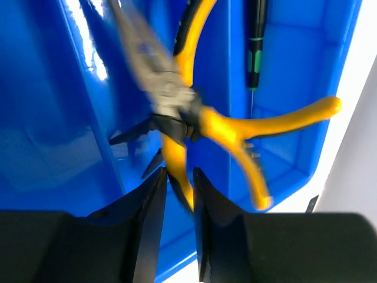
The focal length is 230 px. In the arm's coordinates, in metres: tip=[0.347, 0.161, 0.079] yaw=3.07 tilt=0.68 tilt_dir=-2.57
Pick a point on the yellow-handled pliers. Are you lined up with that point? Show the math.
Yellow-handled pliers: pixel (218, 126)
Going straight down, the gripper lands at: (178, 170)
Error right in the image ≈ 0.016 m
Error up in the image ≈ 0.034 m
Image right, in the arm's axes = (cos(yaw), sin(yaw)) = (cos(3.07), sin(3.07)) = (-0.997, 0.072)
Image up, in the arm's axes = (-sin(yaw), cos(yaw)) = (-0.072, -0.997)
Move = error right · image right + error up · image up = 0.016 · (-0.997, 0.072) + 0.034 · (-0.072, -0.997) = (-0.018, -0.033) m
Target = tip + move = (0.347, 0.161) + (-0.018, -0.033) = (0.329, 0.128) m
Distance to move = √((-0.018)² + (-0.033)²) = 0.038 m
Lined up (within 0.02 m)? 0.038 ≥ 0.02, so no
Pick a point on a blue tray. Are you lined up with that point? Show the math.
Blue tray: pixel (52, 118)
Going straight down, the gripper lands at: (178, 170)
Error right in the image ≈ -0.060 m
Error up in the image ≈ 0.028 m
Image right, in the arm's axes = (cos(yaw), sin(yaw)) = (cos(3.07), sin(3.07)) = (-0.997, 0.072)
Image up, in the arm's axes = (-sin(yaw), cos(yaw)) = (-0.072, -0.997)
Move = error right · image right + error up · image up = -0.060 · (-0.997, 0.072) + 0.028 · (-0.072, -0.997) = (0.058, -0.032) m
Target = tip + move = (0.347, 0.161) + (0.058, -0.032) = (0.405, 0.129) m
Distance to move = √(0.058² + (-0.032)²) = 0.066 m
Lined up (within 0.02 m)? 0.066 ≥ 0.02, so no
